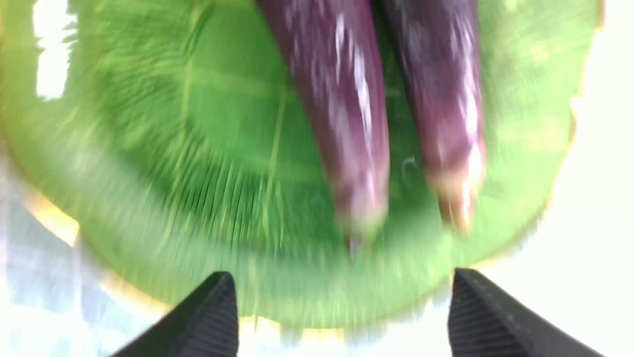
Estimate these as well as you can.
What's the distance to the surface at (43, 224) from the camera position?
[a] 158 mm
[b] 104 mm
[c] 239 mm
[c]
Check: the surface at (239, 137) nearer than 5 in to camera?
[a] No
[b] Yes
[a]
